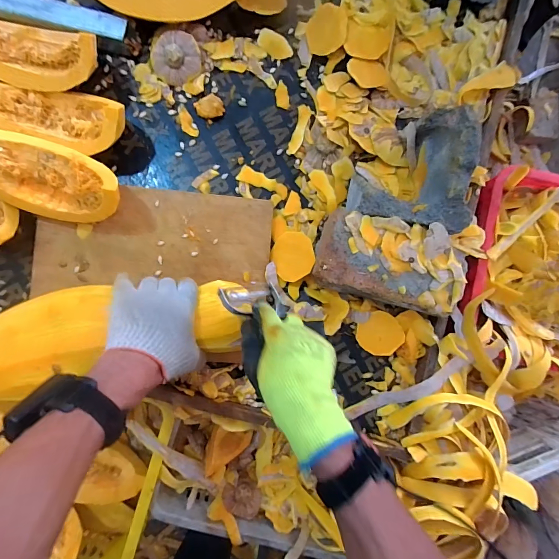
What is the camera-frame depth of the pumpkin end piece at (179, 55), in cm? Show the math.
Edge pixels: (176, 30), (176, 87)
Actual size across the line of sight ≈ 9.7 cm
Size in pixels = 87 - 30 = 57 px
Focal length ≈ 330 px
Depth = focal length · actual size / size in pixels = 330 · 9.7 / 57 = 56.2 cm
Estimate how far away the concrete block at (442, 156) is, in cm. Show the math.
Edge pixels: (355, 169), (475, 169)
Actual size across the line of sight ≈ 18.8 cm
Size in pixels = 475 - 355 = 120 px
Depth = focal length · actual size / size in pixels = 330 · 18.8 / 120 = 51.7 cm
